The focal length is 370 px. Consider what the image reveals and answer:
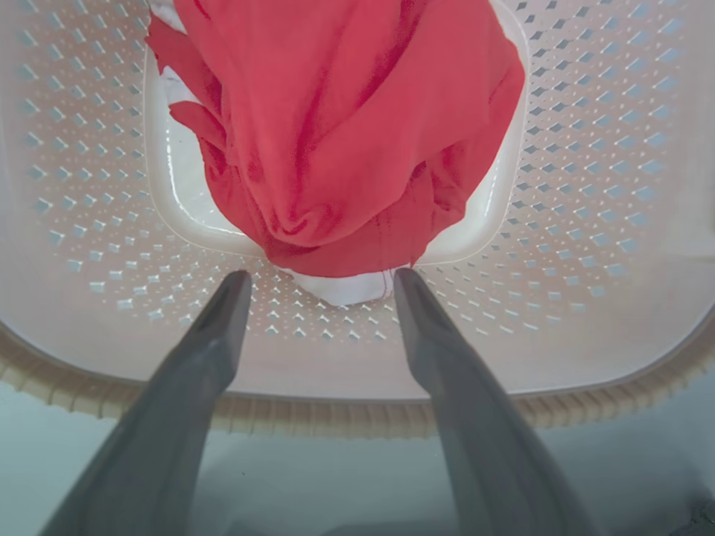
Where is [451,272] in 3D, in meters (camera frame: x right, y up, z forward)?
(0.069, -0.004, 0.278)

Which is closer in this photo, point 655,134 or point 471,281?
point 655,134

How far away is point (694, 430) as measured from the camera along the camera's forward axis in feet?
1.238

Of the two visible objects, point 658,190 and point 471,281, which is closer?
point 658,190

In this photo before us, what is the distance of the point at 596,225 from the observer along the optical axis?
232 millimetres

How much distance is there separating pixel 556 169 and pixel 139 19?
271mm

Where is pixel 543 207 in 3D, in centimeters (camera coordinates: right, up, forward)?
(13.0, 4.3, 26.7)

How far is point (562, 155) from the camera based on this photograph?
0.256 metres

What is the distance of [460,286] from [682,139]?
0.141m

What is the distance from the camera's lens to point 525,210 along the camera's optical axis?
27.8 centimetres

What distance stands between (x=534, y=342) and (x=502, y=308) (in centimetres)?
3.7

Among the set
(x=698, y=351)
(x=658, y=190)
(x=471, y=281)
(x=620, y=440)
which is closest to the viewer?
(x=698, y=351)

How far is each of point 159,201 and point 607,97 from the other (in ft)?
0.925

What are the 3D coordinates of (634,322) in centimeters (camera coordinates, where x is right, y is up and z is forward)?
(13.5, -2.7, 18.6)

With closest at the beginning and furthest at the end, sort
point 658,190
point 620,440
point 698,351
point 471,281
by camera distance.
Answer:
1. point 698,351
2. point 658,190
3. point 471,281
4. point 620,440

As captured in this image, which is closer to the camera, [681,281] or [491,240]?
[681,281]

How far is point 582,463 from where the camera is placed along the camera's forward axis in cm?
36.9

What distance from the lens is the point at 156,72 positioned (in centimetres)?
20.2

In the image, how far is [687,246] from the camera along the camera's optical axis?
18.2 cm

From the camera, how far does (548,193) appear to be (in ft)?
0.870

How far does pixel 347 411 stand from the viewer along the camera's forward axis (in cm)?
12.8

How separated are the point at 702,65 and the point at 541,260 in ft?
0.422

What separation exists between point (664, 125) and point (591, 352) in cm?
12.7
